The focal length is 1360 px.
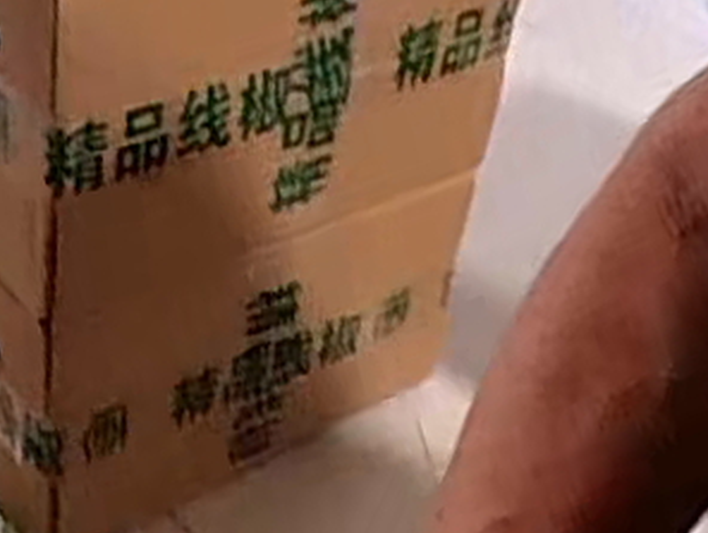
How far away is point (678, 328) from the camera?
1.186 ft

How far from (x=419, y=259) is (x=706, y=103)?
0.388 meters

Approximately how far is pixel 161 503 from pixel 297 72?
0.252m

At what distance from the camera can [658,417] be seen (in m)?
0.366

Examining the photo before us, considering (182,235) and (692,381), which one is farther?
(182,235)

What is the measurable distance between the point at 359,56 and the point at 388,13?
0.023 m

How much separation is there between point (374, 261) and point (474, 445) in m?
0.365

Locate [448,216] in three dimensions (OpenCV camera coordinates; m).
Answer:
(0.051, -0.027, 0.756)

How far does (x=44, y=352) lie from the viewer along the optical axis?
0.615 m

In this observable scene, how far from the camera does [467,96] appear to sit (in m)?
0.702

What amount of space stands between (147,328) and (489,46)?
22.0 centimetres

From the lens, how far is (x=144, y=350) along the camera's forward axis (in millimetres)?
657

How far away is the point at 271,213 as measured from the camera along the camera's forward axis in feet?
2.165

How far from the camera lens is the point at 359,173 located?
0.680 meters

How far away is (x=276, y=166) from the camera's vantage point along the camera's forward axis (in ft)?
2.101

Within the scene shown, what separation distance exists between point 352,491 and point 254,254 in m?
0.175

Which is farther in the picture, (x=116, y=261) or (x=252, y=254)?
(x=252, y=254)

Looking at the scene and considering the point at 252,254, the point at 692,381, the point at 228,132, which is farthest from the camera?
the point at 252,254

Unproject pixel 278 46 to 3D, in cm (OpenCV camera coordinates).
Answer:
(-3.5, -10.3, 63.8)

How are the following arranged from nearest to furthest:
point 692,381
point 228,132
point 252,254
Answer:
point 692,381
point 228,132
point 252,254

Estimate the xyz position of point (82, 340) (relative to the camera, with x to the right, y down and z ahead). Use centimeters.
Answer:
(-12.6, 3.4, 62.4)

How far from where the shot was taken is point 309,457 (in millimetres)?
772
